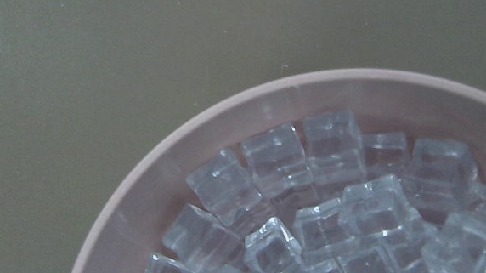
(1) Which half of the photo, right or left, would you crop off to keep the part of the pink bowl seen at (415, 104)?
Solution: left
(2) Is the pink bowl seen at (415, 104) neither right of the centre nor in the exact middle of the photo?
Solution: no
